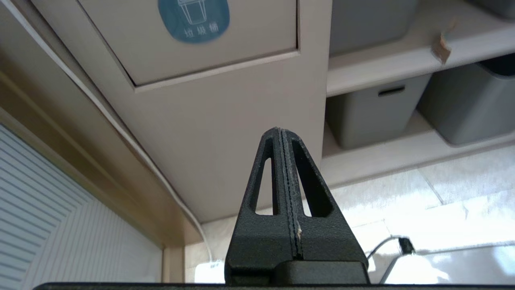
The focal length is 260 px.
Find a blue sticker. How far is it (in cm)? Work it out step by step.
Location: (195, 18)
Edge pixels: (163, 21), (229, 21)
Apparent span = 229 − 163 = 66 px
Physical span ≈ 9.7 cm
Depth = focal length × physical span / apparent span = 260 × 9.7 / 66 = 38.2 cm
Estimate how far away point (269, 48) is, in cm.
45.4
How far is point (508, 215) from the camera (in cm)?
77.3
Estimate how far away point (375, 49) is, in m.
0.63
